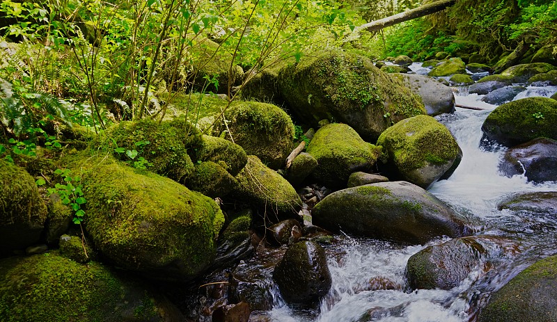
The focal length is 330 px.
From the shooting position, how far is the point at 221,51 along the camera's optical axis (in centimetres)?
495

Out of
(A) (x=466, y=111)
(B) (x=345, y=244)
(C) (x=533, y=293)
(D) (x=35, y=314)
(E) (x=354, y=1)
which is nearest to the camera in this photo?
(D) (x=35, y=314)

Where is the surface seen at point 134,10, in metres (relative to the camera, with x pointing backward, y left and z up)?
(-3.51, 1.56, 1.63)

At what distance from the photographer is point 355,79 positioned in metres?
7.63

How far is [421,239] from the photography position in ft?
15.3

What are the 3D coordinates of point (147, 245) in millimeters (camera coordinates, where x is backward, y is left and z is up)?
(-2502, 1004, -653)

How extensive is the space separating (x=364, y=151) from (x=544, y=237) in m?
3.13

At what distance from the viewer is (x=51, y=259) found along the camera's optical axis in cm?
251

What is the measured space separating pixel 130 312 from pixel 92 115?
6.06 ft

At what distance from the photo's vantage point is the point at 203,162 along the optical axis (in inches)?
157

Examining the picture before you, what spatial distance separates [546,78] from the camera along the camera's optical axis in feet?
36.4

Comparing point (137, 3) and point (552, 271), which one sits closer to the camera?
point (552, 271)

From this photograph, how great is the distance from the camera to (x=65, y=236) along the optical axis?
2.63m

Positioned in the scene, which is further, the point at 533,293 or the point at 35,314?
the point at 533,293

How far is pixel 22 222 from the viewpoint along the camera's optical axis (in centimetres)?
238

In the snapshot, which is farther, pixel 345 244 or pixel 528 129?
pixel 528 129

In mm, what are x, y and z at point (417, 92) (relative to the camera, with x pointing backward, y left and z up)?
(-9711, -4146, 2057)

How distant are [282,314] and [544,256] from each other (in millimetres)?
3141

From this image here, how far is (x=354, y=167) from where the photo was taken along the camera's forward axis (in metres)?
6.41

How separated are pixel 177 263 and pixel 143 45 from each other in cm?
235

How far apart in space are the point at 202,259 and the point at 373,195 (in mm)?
3089

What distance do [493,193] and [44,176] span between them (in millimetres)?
7012

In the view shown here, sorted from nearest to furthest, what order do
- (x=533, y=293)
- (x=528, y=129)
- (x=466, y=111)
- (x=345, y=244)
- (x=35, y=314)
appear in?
(x=35, y=314)
(x=533, y=293)
(x=345, y=244)
(x=528, y=129)
(x=466, y=111)
